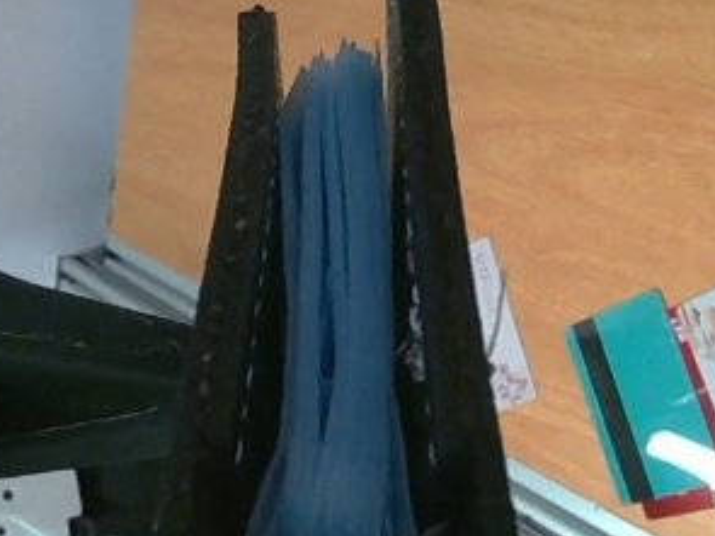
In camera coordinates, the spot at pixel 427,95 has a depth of 7.2 cm.
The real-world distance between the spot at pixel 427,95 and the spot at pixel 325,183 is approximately 1.0 cm.
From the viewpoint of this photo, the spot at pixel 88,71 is 80.2 cm away.
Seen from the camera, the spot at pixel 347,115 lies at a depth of 7.7 cm.
